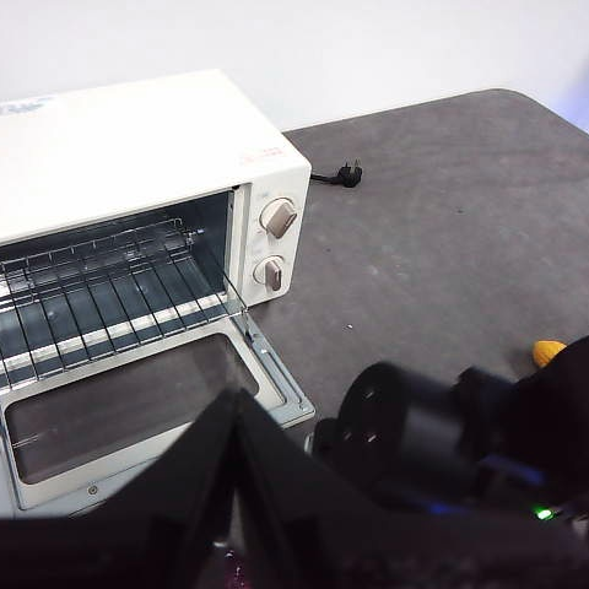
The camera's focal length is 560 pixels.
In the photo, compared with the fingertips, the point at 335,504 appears lower.
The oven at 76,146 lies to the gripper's left.
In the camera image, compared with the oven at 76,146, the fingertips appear lower.
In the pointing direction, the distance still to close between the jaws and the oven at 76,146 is 42.2 cm.
